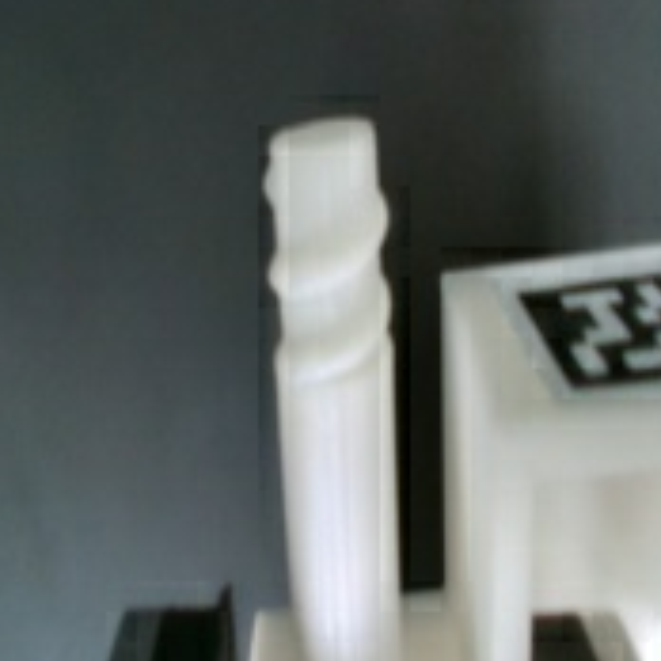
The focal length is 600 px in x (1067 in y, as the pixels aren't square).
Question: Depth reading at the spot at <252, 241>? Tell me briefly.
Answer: Around 4.9 inches.

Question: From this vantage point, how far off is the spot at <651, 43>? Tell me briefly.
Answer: It's roughly 4.6 inches from the lens.

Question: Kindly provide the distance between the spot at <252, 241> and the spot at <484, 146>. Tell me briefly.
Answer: About 1.9 inches.

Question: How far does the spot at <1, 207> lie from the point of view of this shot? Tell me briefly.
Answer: About 4.8 inches.

